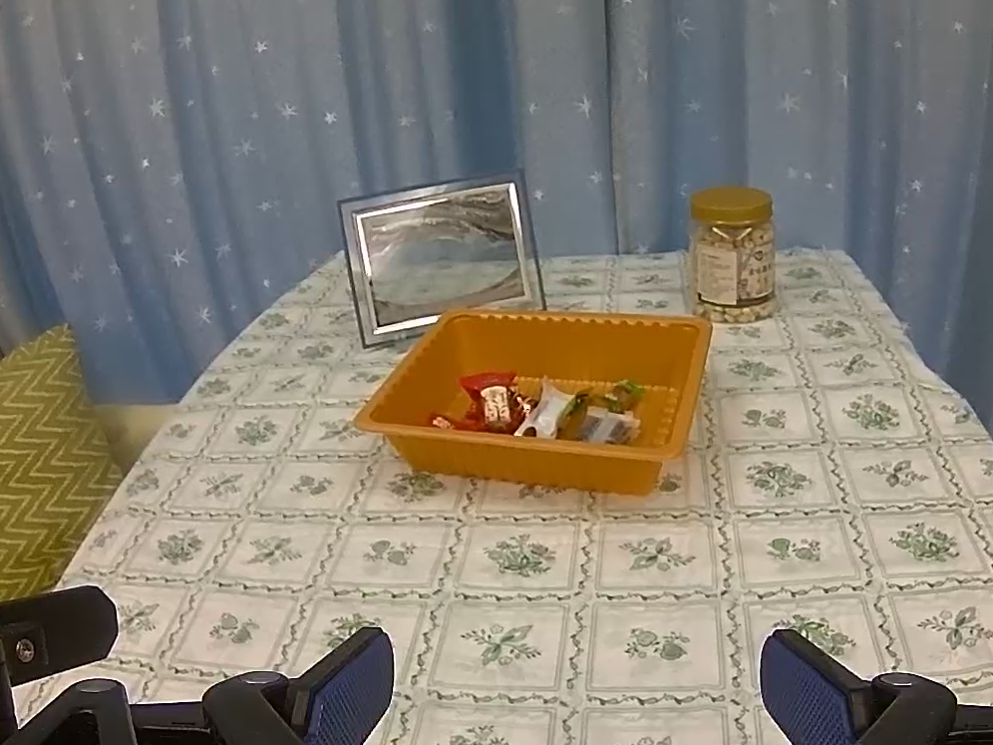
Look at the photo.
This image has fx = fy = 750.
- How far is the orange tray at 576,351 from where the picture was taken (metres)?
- 0.719 metres
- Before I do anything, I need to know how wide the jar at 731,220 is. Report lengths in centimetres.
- 9.2 centimetres
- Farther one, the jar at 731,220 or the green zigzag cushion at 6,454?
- The green zigzag cushion
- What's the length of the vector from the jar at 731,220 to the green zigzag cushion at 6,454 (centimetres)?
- 111.7 centimetres
